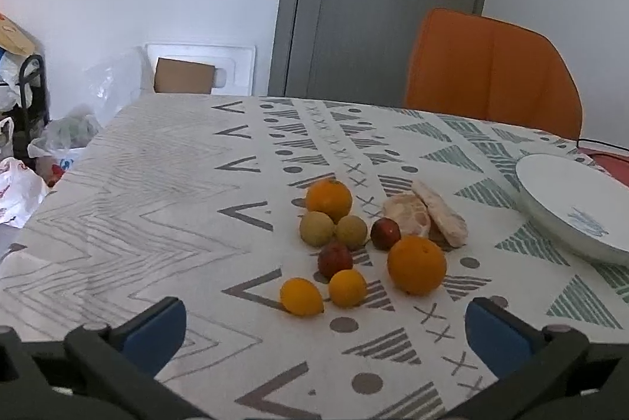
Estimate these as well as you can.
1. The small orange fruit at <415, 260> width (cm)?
4.3 centimeters
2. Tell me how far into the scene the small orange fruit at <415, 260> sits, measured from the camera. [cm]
29.5 centimeters
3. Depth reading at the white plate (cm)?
45.6 centimeters
